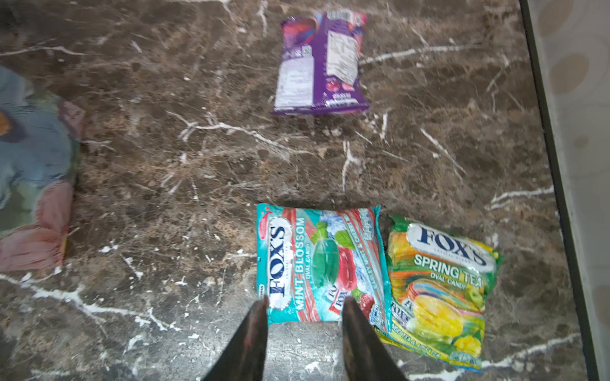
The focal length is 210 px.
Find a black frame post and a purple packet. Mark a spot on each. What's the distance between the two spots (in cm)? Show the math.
Black frame post: pixel (555, 166), depth ≈ 30.6 cm
Purple packet: pixel (321, 66), depth ≈ 28.7 cm
Difference in the image plane ≈ 35.9 cm
Depth difference = 30.6 - 28.7 = 1.9 cm
Total distance = √(difference in the image plane² + depth difference²) = √(35.9² + 1.9²) = 36.0 cm
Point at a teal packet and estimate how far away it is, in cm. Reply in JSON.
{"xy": [317, 260], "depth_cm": 24.0}
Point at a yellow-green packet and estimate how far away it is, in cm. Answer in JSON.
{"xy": [438, 283], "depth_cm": 22.8}
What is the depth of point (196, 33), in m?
0.35
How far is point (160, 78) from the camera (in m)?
0.33
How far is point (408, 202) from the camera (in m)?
0.29
